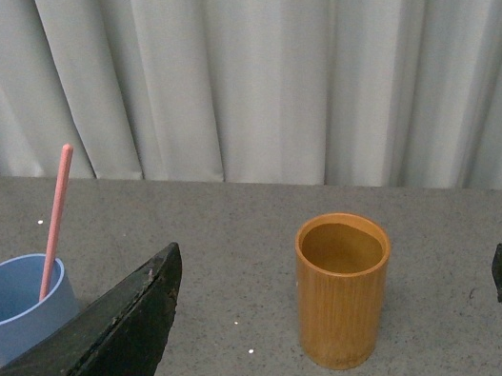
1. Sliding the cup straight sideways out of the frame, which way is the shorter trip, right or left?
right
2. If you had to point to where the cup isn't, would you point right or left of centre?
left
